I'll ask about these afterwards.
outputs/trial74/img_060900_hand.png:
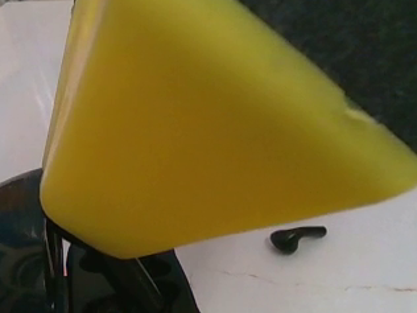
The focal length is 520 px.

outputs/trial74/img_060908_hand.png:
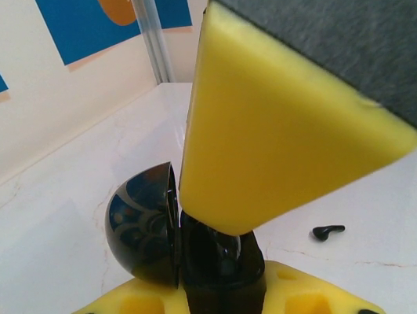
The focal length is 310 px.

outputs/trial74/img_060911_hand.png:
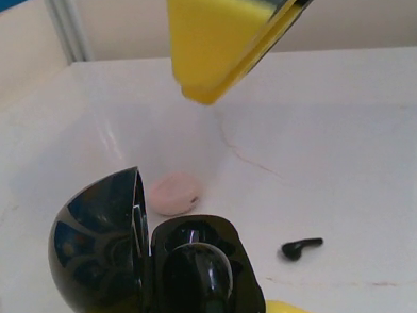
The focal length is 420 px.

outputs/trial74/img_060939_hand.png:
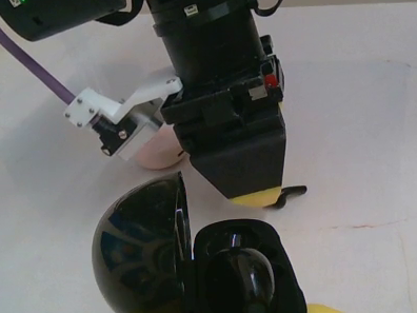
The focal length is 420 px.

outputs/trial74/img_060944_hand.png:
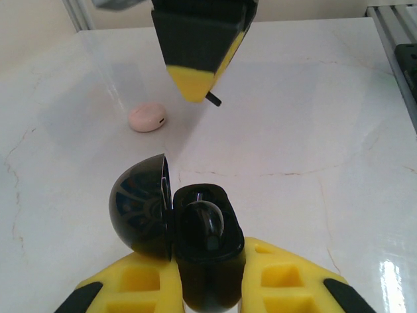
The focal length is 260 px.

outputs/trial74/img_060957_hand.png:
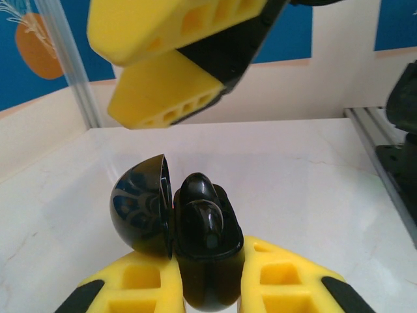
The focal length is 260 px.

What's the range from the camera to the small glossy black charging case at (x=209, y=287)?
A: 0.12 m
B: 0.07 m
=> B: 0.07 m
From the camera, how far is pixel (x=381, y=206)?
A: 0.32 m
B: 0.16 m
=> A: 0.32 m
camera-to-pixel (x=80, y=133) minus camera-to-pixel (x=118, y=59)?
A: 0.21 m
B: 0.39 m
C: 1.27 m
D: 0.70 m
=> D: 0.70 m
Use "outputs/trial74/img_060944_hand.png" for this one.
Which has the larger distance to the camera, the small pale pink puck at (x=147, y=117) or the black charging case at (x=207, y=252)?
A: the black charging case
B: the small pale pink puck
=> B: the small pale pink puck
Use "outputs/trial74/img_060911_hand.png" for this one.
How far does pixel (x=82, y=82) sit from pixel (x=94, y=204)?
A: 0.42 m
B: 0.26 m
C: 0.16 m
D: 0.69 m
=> D: 0.69 m
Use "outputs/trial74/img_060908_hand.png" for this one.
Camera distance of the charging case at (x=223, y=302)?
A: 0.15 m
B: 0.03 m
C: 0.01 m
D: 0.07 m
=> D: 0.07 m
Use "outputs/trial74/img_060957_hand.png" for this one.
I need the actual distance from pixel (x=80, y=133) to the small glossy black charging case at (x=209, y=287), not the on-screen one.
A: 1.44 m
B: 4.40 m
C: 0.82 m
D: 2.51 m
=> C: 0.82 m
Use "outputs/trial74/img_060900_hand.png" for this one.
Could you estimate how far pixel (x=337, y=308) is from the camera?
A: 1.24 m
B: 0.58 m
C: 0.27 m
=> C: 0.27 m
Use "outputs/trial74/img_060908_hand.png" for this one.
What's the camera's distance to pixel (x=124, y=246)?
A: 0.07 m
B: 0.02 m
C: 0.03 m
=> A: 0.07 m
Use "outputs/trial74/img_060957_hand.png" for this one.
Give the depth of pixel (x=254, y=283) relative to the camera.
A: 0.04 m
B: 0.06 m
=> B: 0.06 m
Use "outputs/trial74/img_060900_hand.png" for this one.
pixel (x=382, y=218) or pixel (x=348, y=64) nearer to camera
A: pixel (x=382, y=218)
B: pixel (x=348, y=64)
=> B: pixel (x=348, y=64)
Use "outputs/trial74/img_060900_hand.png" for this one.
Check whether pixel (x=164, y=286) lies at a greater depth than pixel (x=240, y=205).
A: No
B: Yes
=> B: Yes
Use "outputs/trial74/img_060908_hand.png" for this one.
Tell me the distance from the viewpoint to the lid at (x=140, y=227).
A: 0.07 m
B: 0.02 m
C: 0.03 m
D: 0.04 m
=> A: 0.07 m
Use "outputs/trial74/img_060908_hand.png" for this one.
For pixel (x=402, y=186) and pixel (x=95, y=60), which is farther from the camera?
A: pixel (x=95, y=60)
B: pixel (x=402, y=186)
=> A: pixel (x=95, y=60)
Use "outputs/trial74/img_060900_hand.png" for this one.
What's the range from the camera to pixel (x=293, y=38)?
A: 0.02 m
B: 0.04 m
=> B: 0.04 m
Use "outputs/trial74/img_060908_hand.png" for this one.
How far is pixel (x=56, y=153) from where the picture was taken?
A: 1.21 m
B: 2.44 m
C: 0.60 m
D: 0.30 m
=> C: 0.60 m
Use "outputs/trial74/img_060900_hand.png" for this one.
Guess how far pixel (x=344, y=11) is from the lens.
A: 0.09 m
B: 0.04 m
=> B: 0.04 m
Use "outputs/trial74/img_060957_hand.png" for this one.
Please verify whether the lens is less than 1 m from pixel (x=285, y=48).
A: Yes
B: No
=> A: Yes
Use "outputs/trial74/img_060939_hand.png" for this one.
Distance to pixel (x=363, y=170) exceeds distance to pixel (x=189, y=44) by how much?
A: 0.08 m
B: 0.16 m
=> A: 0.08 m
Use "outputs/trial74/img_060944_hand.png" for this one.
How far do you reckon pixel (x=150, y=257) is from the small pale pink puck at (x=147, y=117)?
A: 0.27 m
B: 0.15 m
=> A: 0.27 m
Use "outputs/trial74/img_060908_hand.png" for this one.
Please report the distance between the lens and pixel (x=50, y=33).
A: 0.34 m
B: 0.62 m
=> B: 0.62 m
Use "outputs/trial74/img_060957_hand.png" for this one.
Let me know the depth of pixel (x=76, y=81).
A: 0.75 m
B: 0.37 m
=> A: 0.75 m
